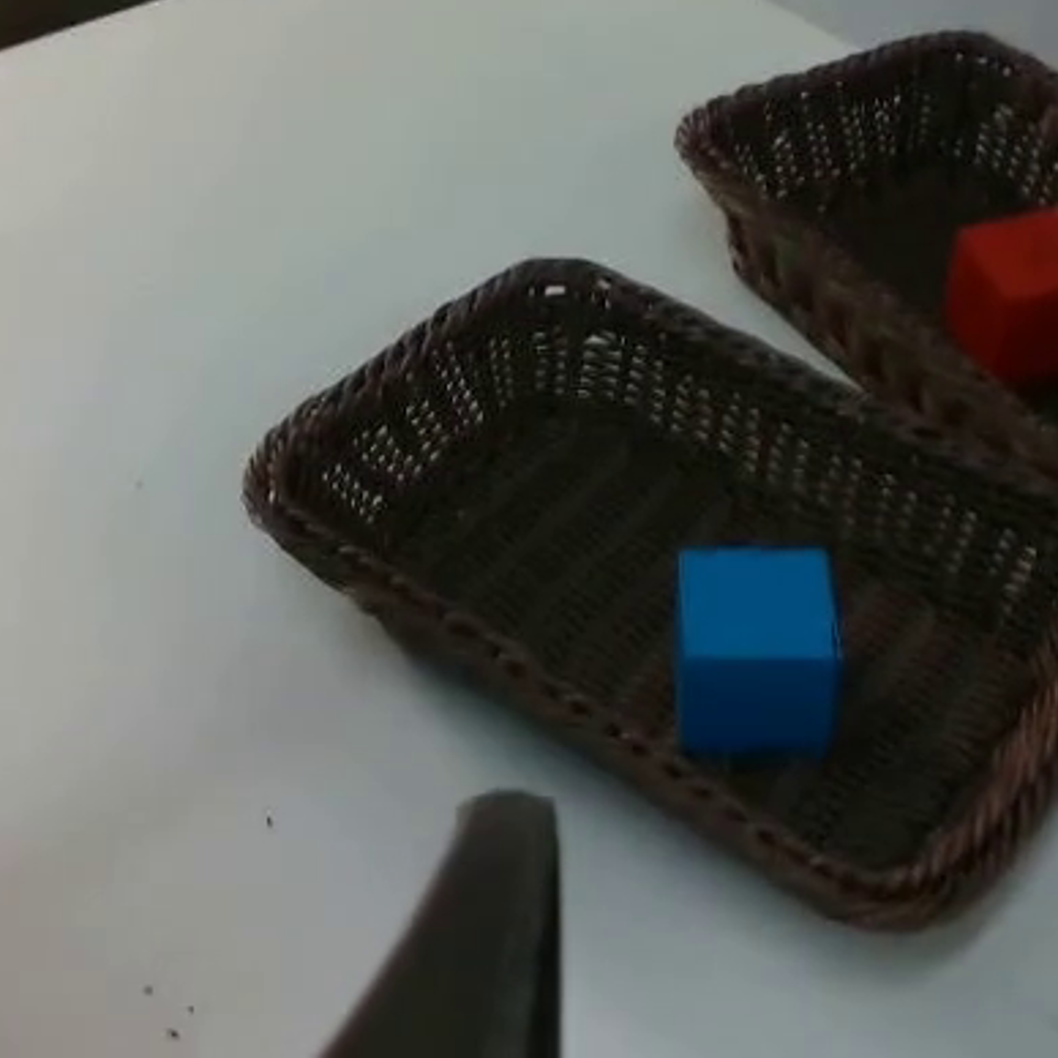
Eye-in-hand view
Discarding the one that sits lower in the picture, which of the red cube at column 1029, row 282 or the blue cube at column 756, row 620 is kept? the red cube
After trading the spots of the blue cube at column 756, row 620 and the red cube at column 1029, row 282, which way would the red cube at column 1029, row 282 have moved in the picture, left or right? left
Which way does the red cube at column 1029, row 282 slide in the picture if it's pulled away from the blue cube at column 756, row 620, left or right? right
